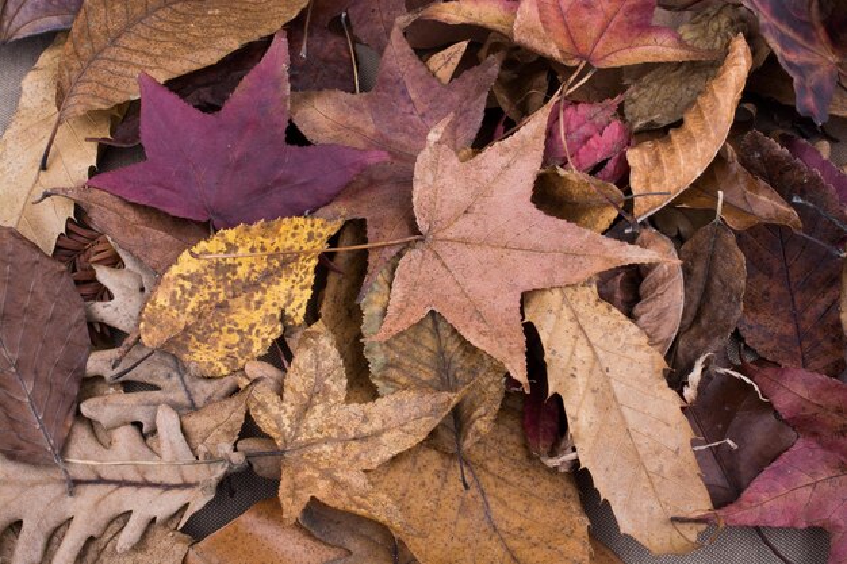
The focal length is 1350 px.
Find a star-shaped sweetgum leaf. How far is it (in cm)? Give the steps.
Position in the image: (232, 154)
Opposite edges: (88, 181), (380, 152)
Size in the image = sqrt((380 - 88)^2 + (181 - 152)^2) = 293 px
Actual size: about 11.1 cm
Depth = focal length * actual size / size in the image = 1350 * 11.1 / 293 = 51.1 cm
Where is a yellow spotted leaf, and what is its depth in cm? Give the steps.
Position in the image: (234, 294)
Opposite edges: (154, 348), (338, 222)
Size in the image = sqrt((338 - 154)^2 + (348 - 222)^2) = 223 px
Actual size: about 8.4 cm
Depth = focal length * actual size / size in the image = 1350 * 8.4 / 223 = 50.9 cm
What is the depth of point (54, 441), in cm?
51.2
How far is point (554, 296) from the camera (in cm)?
50.5
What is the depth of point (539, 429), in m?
0.515
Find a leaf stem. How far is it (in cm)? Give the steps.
Position in the image: (311, 252)
Opposite edges: (195, 257), (422, 238)
Size in the image = sqrt((422 - 195)^2 + (257 - 238)^2) = 228 px
Actual size: about 8.4 cm
Depth = focal length * actual size / size in the image = 1350 * 8.4 / 228 = 49.7 cm
